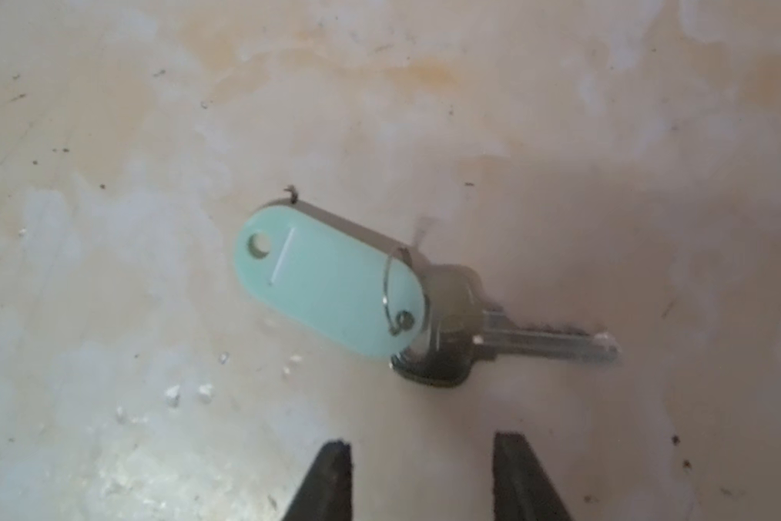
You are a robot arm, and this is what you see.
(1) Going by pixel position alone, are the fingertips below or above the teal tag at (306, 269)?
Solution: below
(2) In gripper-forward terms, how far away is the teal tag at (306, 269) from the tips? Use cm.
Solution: 4.3 centimetres
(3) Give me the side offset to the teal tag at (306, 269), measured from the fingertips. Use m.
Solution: 0.026 metres left
